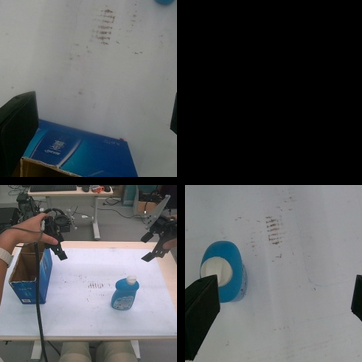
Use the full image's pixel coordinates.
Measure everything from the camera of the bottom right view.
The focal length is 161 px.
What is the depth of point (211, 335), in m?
0.343
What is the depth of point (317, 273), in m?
0.387
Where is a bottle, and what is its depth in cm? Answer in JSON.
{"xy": [222, 271], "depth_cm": 16.8}
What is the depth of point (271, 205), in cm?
39.8
